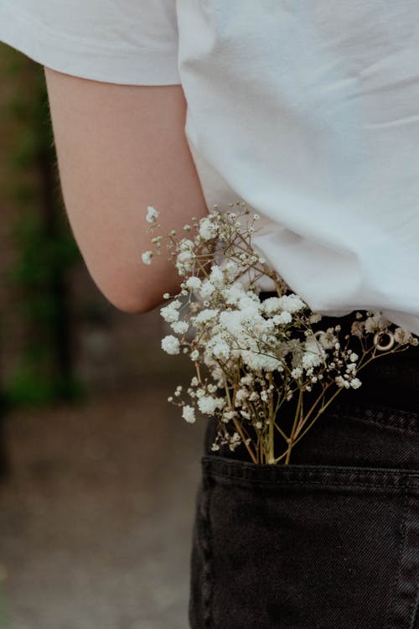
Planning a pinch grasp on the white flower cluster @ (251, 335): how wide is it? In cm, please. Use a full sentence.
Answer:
Edge to edge, the white flower cluster @ (251, 335) spans 15.7 cm.
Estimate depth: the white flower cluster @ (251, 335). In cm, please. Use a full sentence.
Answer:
Seen from the camera, the white flower cluster @ (251, 335) lies at a depth of 89.7 cm.
